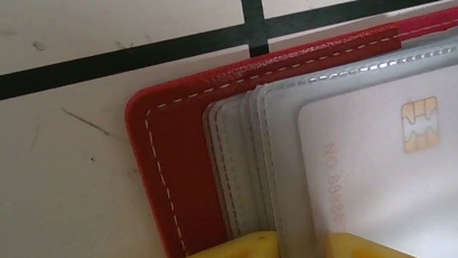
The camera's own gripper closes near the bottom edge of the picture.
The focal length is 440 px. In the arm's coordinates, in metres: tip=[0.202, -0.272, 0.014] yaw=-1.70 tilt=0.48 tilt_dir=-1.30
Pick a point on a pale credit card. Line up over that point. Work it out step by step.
Pale credit card: at (385, 190)
Spot straight below the gripper: (300, 252)
Offset right in the picture ≈ 0.019 m
Offset up in the picture ≈ 0.012 m
Picture right, in the arm's axes = (cos(yaw), sin(yaw)) = (cos(-1.70), sin(-1.70)) = (-0.129, -0.992)
Picture up, in the arm's axes = (-sin(yaw), cos(yaw)) = (0.992, -0.129)
Move = offset right × picture right + offset up × picture up = 0.019 × (-0.129, -0.992) + 0.012 × (0.992, -0.129) = (0.009, -0.020) m
New position = tip + move = (0.202, -0.272) + (0.009, -0.020) = (0.211, -0.292) m
Distance to move = √(0.009² + (-0.020)²) = 0.022 m
Already lined up (within 0.02 m)? 0.022 ≥ 0.02, so no
